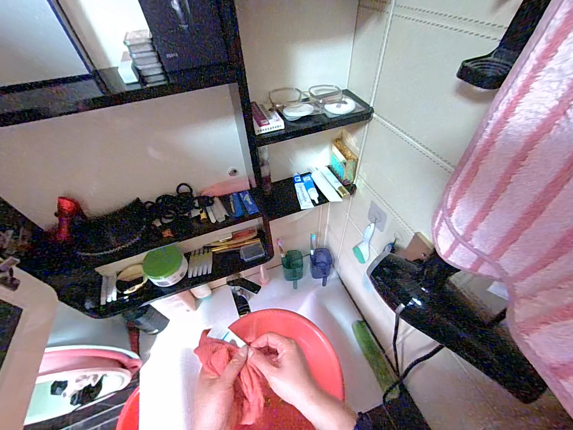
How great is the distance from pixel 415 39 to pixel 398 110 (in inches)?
3.84

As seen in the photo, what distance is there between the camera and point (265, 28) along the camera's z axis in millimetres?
463

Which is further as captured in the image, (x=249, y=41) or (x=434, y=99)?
(x=249, y=41)

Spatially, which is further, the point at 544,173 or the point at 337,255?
the point at 337,255

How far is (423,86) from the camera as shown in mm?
347

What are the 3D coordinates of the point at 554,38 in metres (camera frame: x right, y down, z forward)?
(0.162, -0.107, 0.146)

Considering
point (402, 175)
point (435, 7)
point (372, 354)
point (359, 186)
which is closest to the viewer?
point (435, 7)

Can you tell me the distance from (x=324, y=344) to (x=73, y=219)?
653 millimetres

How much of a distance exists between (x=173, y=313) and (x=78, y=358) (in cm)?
25.7

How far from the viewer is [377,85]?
1.416ft

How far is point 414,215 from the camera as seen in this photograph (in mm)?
443

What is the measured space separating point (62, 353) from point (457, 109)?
0.96m

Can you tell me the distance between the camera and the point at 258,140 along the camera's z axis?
1.337 ft

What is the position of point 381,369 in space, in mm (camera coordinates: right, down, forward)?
(278, 455, 711)

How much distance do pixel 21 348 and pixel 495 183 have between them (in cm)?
65.9

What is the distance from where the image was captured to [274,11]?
44.8 centimetres

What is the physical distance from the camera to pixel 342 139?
1.954 feet

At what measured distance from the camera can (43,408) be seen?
730 millimetres

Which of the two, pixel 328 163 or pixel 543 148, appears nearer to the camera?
pixel 543 148

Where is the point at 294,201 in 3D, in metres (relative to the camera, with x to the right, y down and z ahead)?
(0.019, -0.032, 0.570)

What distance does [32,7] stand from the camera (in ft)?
0.90

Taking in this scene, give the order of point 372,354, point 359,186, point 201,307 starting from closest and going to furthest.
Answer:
point 359,186 < point 372,354 < point 201,307

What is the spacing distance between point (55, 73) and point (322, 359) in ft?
2.53
